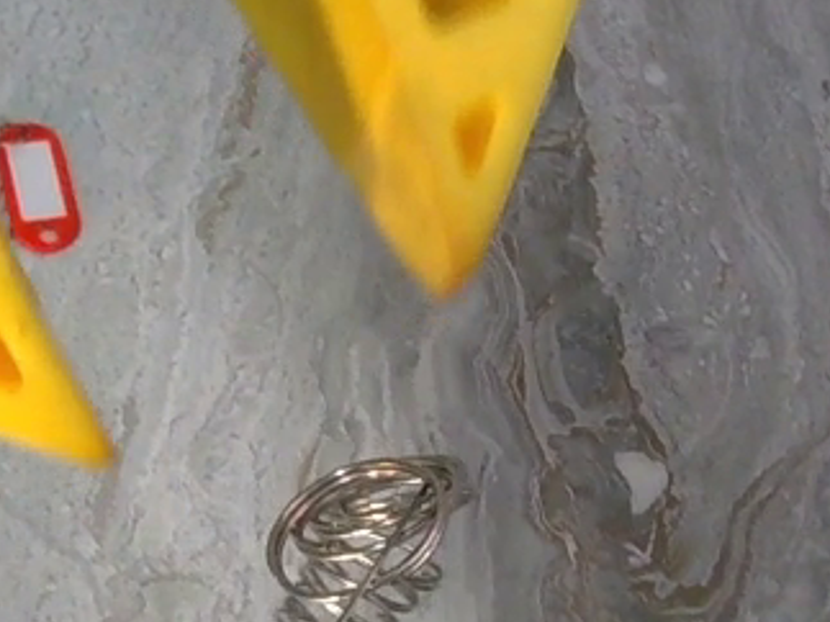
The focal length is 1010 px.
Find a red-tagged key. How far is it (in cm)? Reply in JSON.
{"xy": [37, 188], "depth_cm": 32.9}
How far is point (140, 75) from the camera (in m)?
0.36
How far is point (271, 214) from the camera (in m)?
0.35
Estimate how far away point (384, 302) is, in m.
0.34
